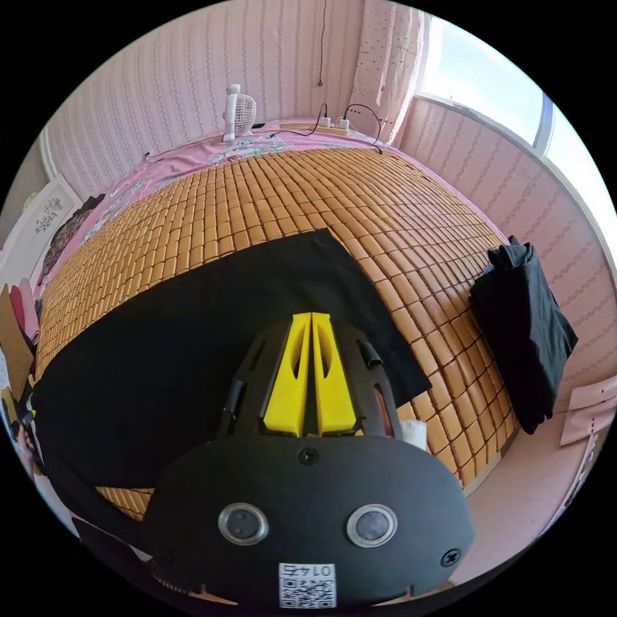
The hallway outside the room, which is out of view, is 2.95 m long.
Q1. Give me the depth of the black pants @ (193, 347). Reply in plain English.
A1. About 165 millimetres.

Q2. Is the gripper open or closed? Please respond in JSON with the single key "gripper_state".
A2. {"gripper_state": "closed"}

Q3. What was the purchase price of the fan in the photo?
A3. The price of the fan cannot be determined from the photo.

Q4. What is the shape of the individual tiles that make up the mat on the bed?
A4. The individual tiles of the mat are rectangular.

Q5. Find the depth of the mat @ (290, 186). Reply in plain English.
A5. It's roughly 305 millimetres from the lens.

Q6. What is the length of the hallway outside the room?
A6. The hallway outside the room is 2.95 m long.

